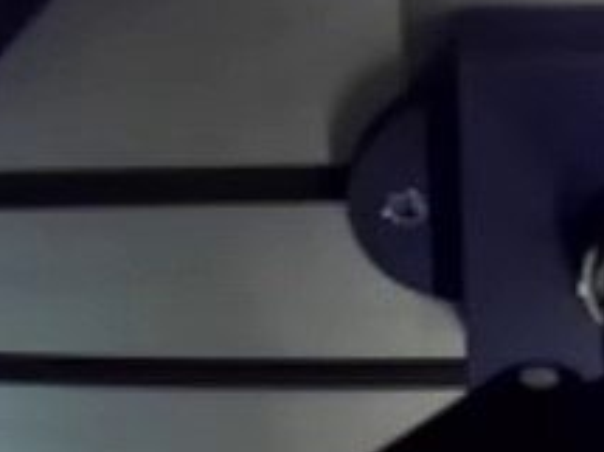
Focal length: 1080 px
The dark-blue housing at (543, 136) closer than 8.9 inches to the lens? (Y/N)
Y
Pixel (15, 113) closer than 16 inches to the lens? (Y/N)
Y
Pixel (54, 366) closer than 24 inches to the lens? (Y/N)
Y
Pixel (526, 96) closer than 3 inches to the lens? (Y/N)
N
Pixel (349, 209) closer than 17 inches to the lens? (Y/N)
Y
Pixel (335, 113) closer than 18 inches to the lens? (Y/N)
Y
